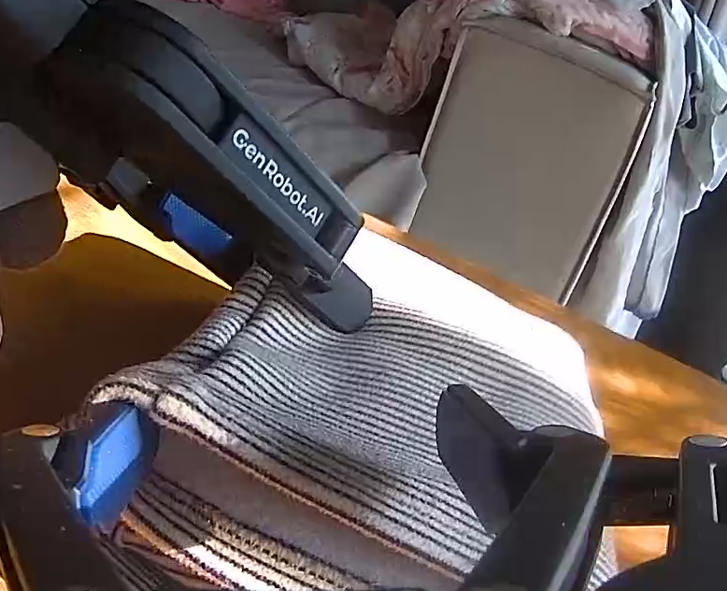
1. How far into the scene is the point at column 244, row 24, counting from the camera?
116.3 centimetres.
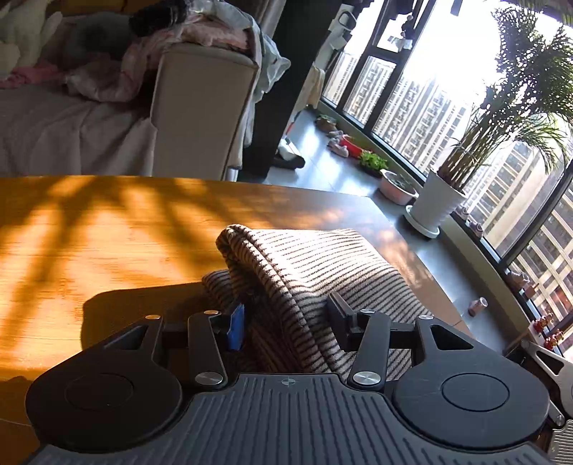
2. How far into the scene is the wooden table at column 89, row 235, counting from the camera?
19.2 centimetres.
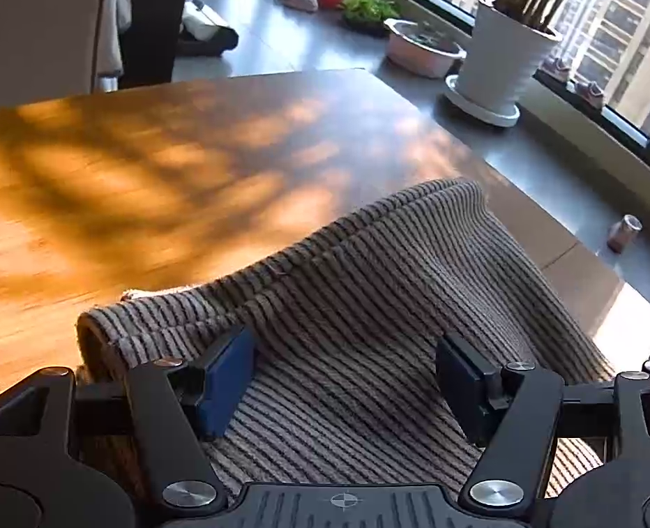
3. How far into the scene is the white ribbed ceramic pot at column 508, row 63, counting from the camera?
164.4 centimetres.
